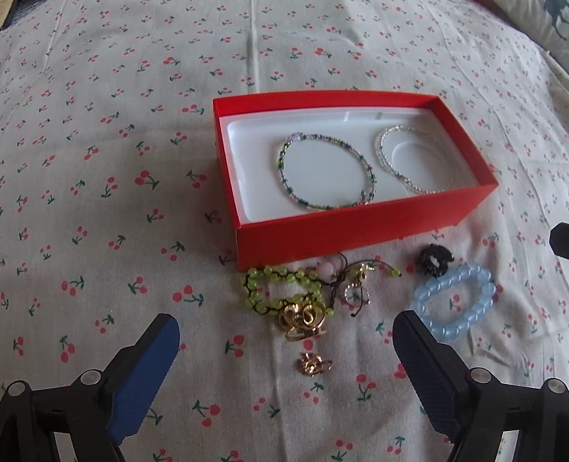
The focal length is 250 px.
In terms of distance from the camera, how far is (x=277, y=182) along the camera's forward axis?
0.552ft

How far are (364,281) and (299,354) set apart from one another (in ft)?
0.214

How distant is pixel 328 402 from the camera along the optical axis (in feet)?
0.485

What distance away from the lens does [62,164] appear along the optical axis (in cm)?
19.2

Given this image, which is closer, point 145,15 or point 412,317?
point 412,317

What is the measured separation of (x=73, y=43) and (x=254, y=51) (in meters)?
0.278

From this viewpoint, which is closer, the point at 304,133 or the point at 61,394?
the point at 61,394

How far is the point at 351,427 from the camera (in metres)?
0.138

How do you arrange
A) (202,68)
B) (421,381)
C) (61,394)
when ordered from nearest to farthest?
1. (61,394)
2. (421,381)
3. (202,68)

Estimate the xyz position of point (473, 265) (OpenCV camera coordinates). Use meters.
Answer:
(0.149, 0.027, 0.197)

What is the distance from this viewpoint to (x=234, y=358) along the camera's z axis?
155 mm

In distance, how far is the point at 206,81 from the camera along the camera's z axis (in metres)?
0.244

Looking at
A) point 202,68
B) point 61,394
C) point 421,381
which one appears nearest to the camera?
point 61,394

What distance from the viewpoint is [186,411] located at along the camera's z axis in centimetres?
13.7

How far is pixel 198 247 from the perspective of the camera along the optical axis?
0.594 feet

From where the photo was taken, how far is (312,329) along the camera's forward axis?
6.58 inches

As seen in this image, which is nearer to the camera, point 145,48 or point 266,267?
point 266,267

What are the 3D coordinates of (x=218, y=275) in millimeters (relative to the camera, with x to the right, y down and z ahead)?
(-40, 27, 177)

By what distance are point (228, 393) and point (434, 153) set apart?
0.712 feet

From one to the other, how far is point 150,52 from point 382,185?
28.3 cm

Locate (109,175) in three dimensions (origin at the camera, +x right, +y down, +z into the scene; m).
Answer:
(-0.131, -0.041, 0.191)

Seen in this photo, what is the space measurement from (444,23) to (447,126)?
0.346 meters

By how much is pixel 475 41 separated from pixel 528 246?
1.293 feet
